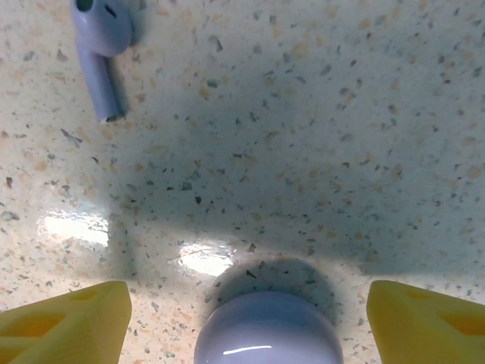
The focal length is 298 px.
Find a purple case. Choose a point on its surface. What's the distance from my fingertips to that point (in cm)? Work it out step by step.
Where the fingertips would meet: at (248, 295), depth ≈ 9.3 cm
Purple case: at (265, 337), depth ≈ 9.0 cm
Forward = object depth − fingertip depth = 9.0 − 9.3 = -0.3 cm
Right of the fingertips ≈ 0.5 cm
Down from the fingertips ≈ 1.2 cm
Straight-line distance = √(forward² + right² + down²) = √((-0.3)² + 0.5² + 1.2²) = 1.3 cm
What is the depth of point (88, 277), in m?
0.103
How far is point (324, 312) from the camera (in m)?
0.107
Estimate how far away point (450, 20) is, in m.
0.079
